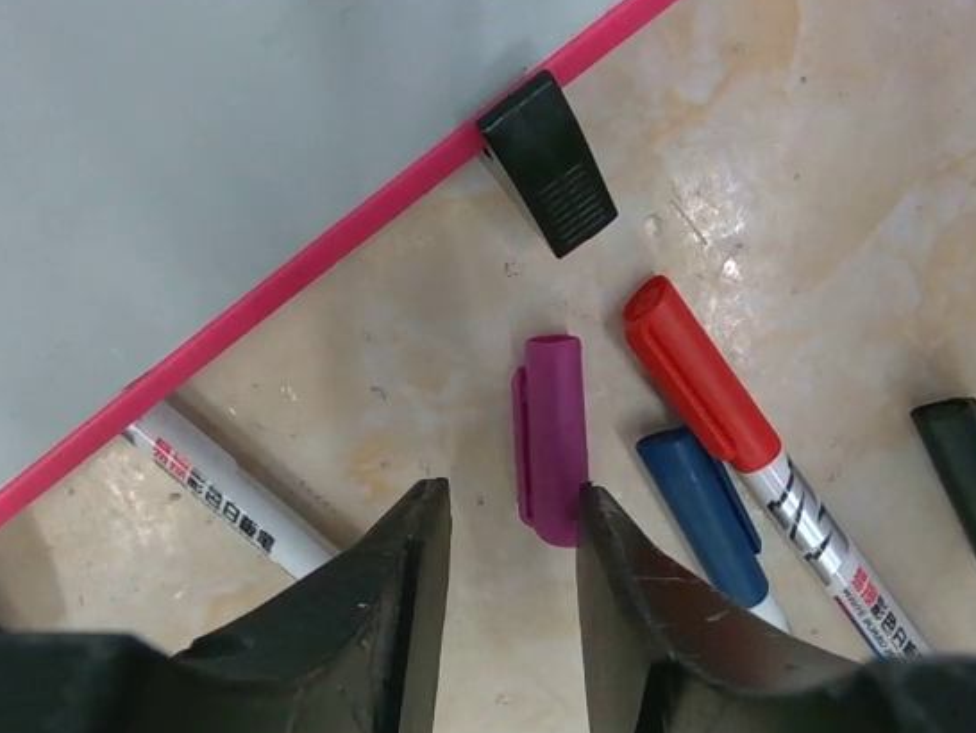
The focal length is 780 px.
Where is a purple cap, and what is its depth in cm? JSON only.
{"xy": [553, 438], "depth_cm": 15.1}
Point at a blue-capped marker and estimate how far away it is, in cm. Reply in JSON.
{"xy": [703, 496], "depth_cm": 15.3}
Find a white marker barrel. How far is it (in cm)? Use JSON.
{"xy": [226, 496], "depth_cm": 15.0}
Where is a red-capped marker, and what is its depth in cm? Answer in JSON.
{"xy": [710, 379], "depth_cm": 14.6}
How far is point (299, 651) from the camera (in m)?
0.073
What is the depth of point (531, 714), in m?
0.176
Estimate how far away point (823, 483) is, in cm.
16.4
